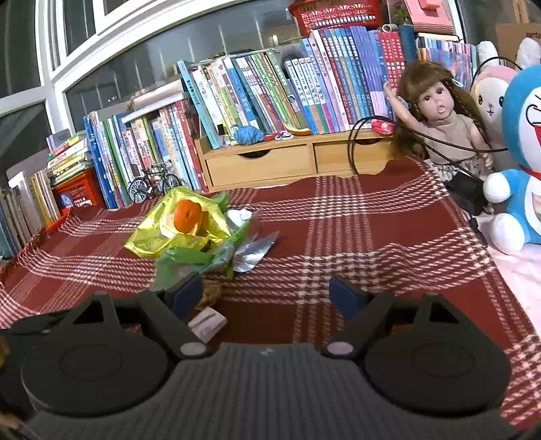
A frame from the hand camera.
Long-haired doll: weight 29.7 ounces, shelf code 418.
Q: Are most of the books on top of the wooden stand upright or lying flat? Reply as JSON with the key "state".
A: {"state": "upright"}
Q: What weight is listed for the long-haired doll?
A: 29.7 ounces
Q: For a two-finger grasp, how wide is the silvery foil scrap seen at (254, 252)? (Unit: millimeters)
A: It's about 25 mm across.
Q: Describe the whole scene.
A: A table covered with a dark red and white patterned cloth holds a small pile of crumpled wrappers, with black gripper fingers in the foreground. Behind it are many books, some on a wooden stand with a drawer, and a tiny model bicycle. On the right are a long-haired doll and plush toys, and there are windows at the back left.
Q: Figure out the length of the silvery foil scrap seen at (254, 252). (Unit: millimeters)
A: I'd guess 63 mm.
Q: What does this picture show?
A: A robot gripper's dark fingers reach over a table with a patterned cloth, where crumpled wrappers lie in front of rows of books and a doll.
